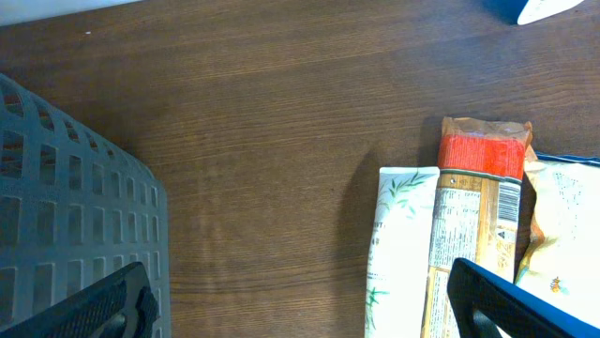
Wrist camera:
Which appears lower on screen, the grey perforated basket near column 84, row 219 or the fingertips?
the fingertips
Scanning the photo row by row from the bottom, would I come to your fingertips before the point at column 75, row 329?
no
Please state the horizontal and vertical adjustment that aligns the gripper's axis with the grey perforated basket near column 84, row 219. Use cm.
left: 15.3 cm, then down: 5.3 cm
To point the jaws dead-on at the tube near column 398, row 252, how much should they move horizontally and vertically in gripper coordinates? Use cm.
right: 9.6 cm, then down: 13.0 cm
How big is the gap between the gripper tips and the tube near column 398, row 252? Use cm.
roughly 22.8 cm
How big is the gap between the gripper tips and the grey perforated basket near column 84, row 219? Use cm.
roughly 19.3 cm
